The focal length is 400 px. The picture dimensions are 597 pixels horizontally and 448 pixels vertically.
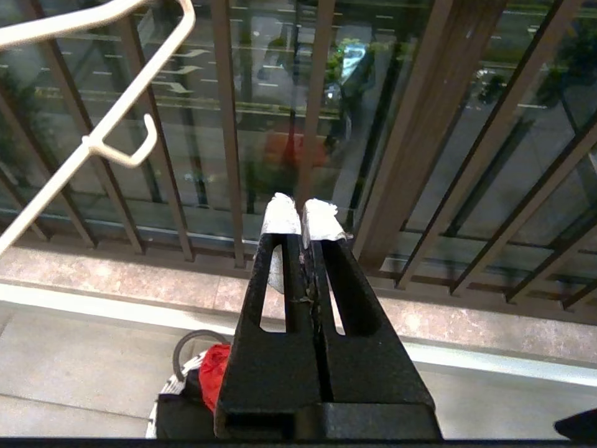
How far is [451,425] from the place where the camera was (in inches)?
44.45

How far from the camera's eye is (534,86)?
0.554m

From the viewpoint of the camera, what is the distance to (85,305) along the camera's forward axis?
1.122 m

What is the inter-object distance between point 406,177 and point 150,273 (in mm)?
696

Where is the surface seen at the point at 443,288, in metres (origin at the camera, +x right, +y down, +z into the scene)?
(0.346, 0.155, 0.999)

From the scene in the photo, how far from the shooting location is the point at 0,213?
0.983 metres

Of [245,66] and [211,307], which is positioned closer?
[245,66]

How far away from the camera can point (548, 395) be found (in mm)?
1167

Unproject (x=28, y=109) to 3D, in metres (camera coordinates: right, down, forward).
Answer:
(-0.493, -0.208, 0.684)

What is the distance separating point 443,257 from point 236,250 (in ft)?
1.556

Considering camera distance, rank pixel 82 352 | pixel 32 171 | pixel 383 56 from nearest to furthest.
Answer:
1. pixel 383 56
2. pixel 32 171
3. pixel 82 352

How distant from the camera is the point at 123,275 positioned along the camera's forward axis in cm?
102.8

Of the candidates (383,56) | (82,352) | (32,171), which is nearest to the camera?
(383,56)

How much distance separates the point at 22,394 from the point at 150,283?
1.744ft

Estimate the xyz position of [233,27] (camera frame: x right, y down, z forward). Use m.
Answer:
(-0.089, -0.266, 0.533)

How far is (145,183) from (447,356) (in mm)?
900

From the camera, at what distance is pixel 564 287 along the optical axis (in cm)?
95.9

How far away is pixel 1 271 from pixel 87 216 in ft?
1.064

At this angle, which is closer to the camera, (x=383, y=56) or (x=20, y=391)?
(x=383, y=56)

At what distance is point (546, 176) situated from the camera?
2.206 feet

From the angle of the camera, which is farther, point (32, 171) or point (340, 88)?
point (32, 171)

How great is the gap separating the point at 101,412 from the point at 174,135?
0.845 meters

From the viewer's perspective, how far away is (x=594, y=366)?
983mm
